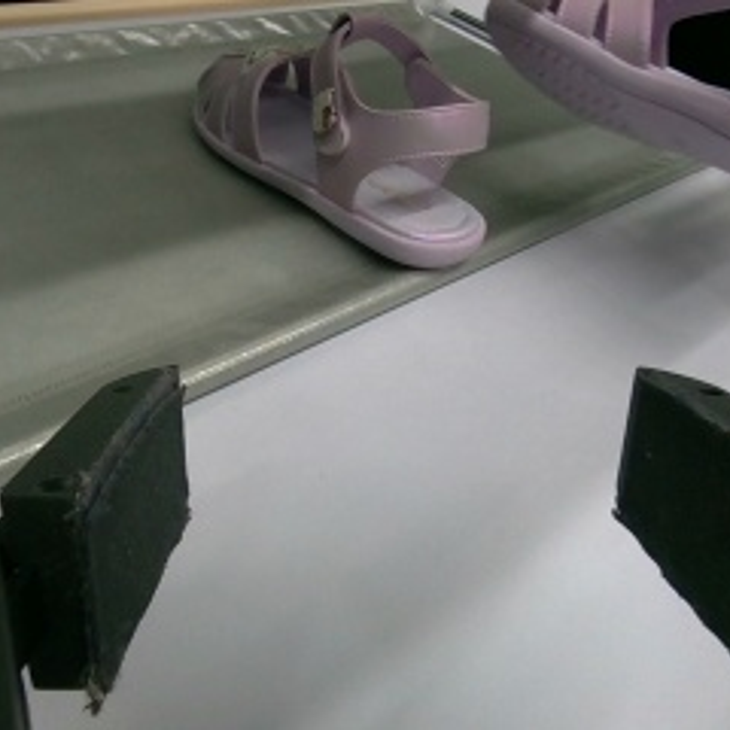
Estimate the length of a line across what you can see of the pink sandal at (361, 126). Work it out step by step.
Physical size: about 8.2 cm
Edges: (312, 208), (412, 41)
Size in pixels = sqrt((412 - 312)^2 + (208 - 41)^2) = 195 px
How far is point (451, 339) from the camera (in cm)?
25.4
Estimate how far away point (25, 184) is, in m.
0.273
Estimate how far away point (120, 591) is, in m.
0.077
